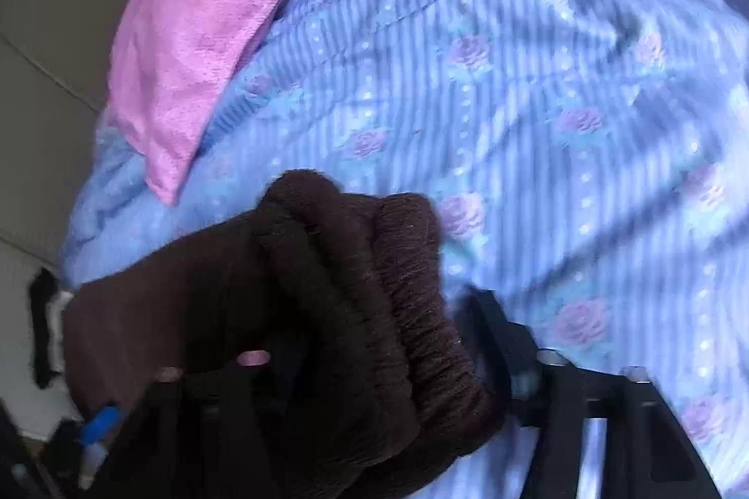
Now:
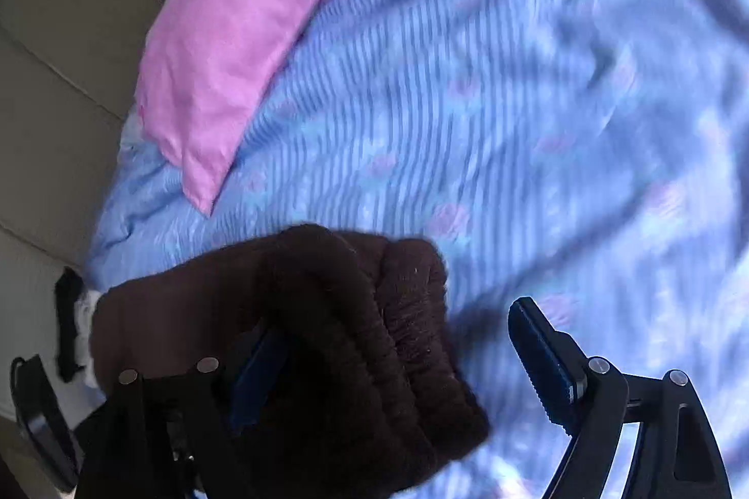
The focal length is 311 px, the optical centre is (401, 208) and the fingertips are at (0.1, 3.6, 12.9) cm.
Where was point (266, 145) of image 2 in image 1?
[236, 126]
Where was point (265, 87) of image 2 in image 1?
[237, 62]
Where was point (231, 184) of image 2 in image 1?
[196, 173]
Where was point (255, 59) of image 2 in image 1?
[227, 31]
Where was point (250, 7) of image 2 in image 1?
out of view
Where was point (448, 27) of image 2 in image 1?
out of view
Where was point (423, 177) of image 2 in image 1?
[421, 156]
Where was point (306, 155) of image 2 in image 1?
[277, 133]
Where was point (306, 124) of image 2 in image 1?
[279, 97]
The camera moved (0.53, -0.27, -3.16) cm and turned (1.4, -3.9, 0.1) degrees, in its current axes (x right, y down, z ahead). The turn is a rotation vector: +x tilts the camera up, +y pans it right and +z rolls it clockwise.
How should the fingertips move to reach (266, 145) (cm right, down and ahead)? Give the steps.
In image 1: (236, 126)
Lens distortion: too large to triangulate
Depth by eye: about 23.0 cm
Right of the camera: about -10.8 cm
Down from the camera: about -5.0 cm
From the fingertips = (right, down, depth) - fingertips = (-10.8, -5.0, 23.0) - (0.1, 3.6, 12.9) = (-10.9, -8.6, 10.1) cm
Is that point where the fingertips would close? no
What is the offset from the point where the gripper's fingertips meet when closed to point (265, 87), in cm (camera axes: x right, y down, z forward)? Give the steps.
In image 1: (237, 62)
Lens distortion: too large to triangulate
Depth by eye: about 24.3 cm
Right of the camera: about -12.1 cm
Down from the camera: about -10.7 cm
From the fingertips = (right, down, depth) - fingertips = (-12.1, -10.7, 24.3) - (0.1, 3.6, 12.9) = (-12.2, -14.3, 11.4) cm
Is that point where the fingertips would close? no
